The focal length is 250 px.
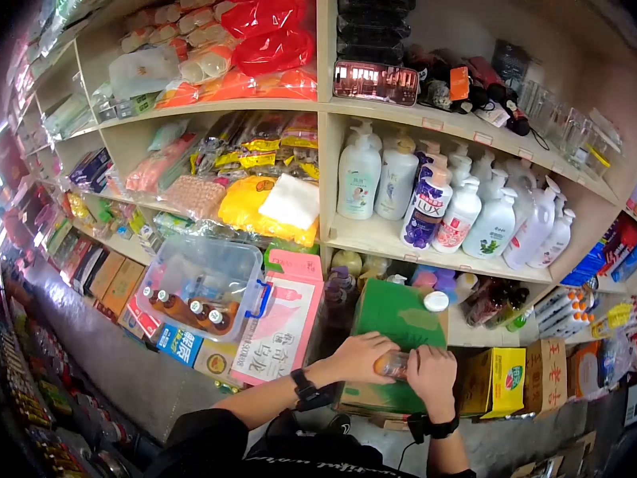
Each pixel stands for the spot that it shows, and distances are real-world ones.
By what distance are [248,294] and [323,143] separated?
395mm

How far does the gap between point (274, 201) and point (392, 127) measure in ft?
1.259

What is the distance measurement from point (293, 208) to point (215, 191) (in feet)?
0.987

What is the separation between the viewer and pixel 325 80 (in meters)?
0.337

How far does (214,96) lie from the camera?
0.425 meters

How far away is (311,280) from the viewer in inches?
24.80

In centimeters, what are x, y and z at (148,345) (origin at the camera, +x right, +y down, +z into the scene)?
(-85.6, 54.4, 92.8)

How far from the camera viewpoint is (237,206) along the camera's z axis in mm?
660

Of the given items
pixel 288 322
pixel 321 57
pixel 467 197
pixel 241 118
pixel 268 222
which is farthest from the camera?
pixel 241 118

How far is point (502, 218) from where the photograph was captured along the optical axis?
491 mm

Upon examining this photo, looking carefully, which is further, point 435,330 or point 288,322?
point 288,322

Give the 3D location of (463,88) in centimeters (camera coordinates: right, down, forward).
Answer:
(27.0, -27.9, 33.4)

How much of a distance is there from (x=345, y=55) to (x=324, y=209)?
343 millimetres

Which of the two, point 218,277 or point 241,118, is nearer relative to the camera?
point 241,118

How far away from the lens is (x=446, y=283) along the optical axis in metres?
0.732

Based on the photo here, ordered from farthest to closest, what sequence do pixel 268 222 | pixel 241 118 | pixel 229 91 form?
1. pixel 241 118
2. pixel 268 222
3. pixel 229 91

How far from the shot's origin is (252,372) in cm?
49.9

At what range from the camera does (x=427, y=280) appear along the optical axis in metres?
0.767

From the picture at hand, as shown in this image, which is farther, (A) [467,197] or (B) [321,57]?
(A) [467,197]

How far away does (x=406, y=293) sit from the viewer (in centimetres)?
57.3

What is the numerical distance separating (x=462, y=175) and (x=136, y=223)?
1.430 metres

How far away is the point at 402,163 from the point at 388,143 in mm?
95

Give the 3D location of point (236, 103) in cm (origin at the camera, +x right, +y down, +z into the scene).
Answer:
(-17.0, -27.4, 42.5)
